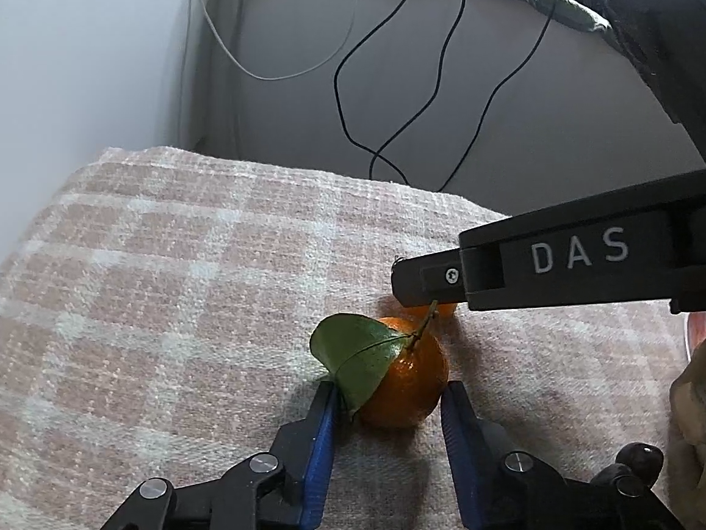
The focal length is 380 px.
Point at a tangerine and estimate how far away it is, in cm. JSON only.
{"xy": [406, 395], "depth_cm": 11.3}
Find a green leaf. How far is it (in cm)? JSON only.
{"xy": [356, 348], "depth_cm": 11.2}
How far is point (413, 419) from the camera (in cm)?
11.8
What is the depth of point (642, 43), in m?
0.069
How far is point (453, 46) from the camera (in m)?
0.374
